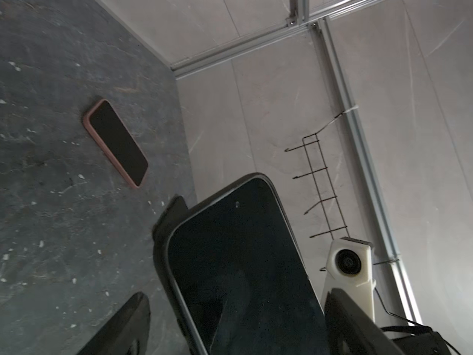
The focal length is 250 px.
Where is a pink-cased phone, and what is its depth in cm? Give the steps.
Position in the image: (115, 142)
Endpoints: (91, 106), (141, 182)
Size in pixels = sqrt((141 - 91)^2 + (182 - 106)^2) = 91 px
Actual size: about 15.0 cm
Distance from the camera = focal length * actual size / size in pixels = 250 * 15.0 / 91 = 41.2 cm
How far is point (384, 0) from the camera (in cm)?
71.0
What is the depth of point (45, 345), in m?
0.271
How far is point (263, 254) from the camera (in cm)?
13.8
